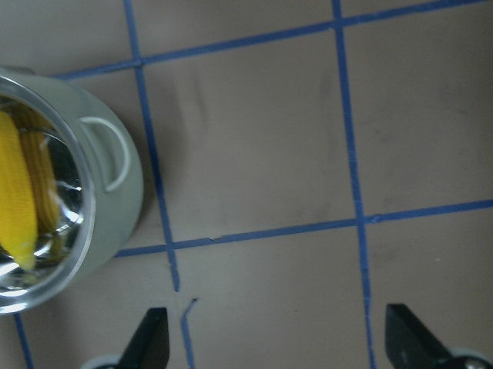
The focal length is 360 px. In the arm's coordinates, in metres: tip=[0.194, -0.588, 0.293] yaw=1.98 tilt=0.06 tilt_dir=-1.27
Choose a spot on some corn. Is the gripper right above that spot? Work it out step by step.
Corn: pixel (15, 192)
Spot straight below the gripper: (274, 208)
Gap right in the picture ≈ -0.277 m
Gap up in the picture ≈ 0.035 m
Picture right, in the arm's axes = (cos(yaw), sin(yaw)) = (cos(1.98), sin(1.98)) = (-0.398, 0.917)
Picture up, in the arm's axes = (-sin(yaw), cos(yaw)) = (-0.917, -0.398)
Move = gap right × picture right + gap up × picture up = -0.277 × (-0.398, 0.917) + 0.035 × (-0.917, -0.398) = (0.078, -0.268) m
Goal = tip + move = (0.194, -0.588) + (0.078, -0.268) = (0.272, -0.856) m
Length of the move = √(0.078² + (-0.268)²) = 0.279 m
Lined up (within 0.02 m)? 0.279 ≥ 0.02, so no
